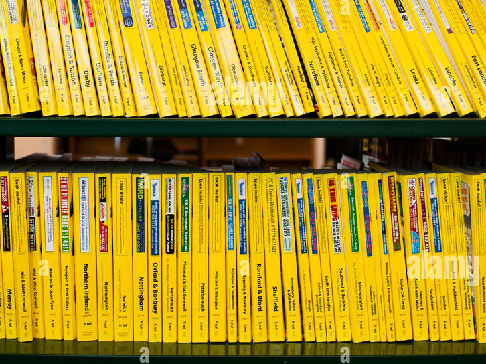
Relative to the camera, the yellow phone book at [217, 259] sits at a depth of 41.5 inches.
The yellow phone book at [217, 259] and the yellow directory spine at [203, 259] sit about 0.8 inches from each other.
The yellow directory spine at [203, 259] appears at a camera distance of 41.5 inches.
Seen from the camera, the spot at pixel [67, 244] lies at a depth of 41.4 inches.
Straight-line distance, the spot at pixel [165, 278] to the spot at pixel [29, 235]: 7.9 inches.
